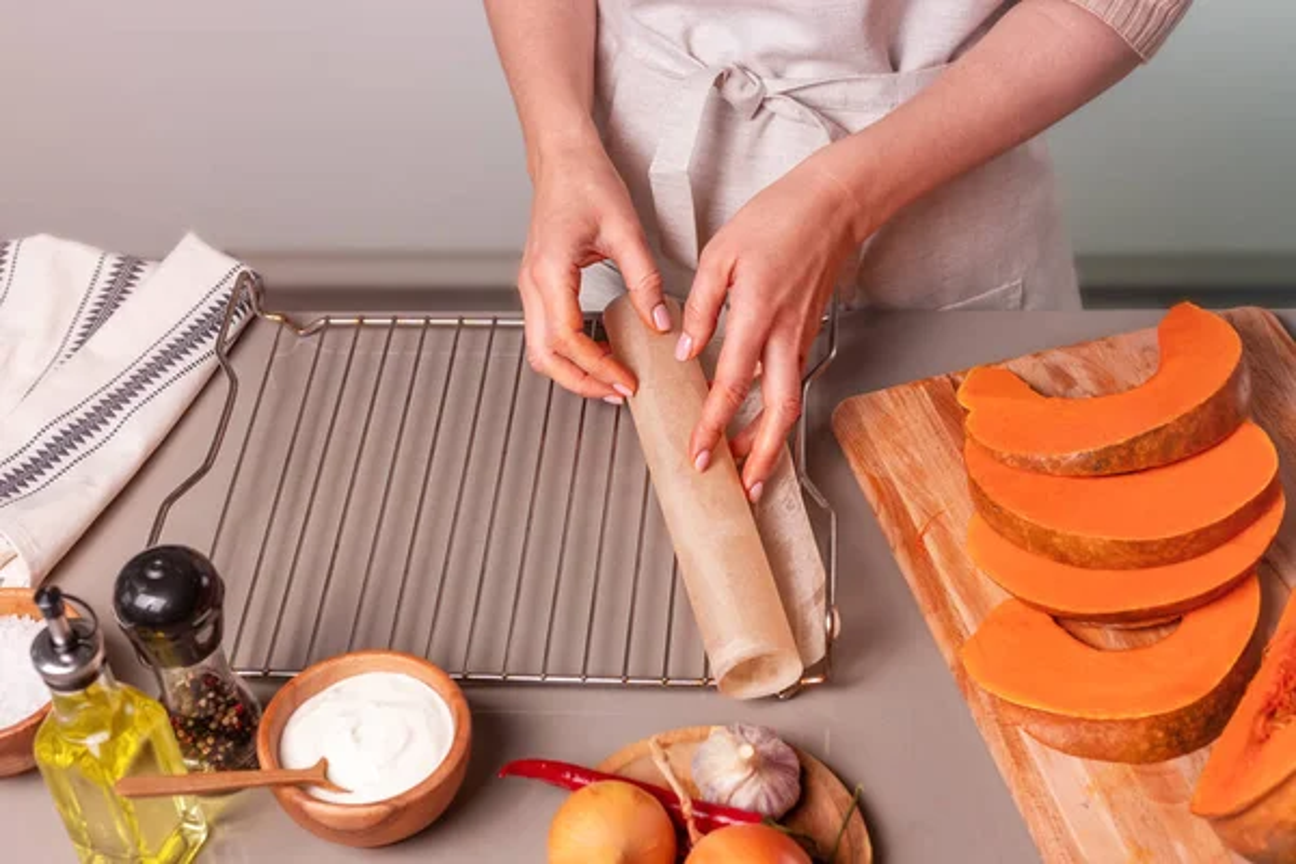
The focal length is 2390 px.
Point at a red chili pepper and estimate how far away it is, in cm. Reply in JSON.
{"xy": [664, 795], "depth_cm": 122.9}
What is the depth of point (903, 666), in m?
1.315
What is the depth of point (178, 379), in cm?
150.4
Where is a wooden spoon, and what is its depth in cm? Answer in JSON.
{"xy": [225, 783], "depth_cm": 118.2}
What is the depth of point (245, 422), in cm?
147.9
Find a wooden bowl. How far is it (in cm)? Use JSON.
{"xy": [385, 811], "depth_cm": 118.6}
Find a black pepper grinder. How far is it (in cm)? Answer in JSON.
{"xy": [189, 655], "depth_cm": 120.0}
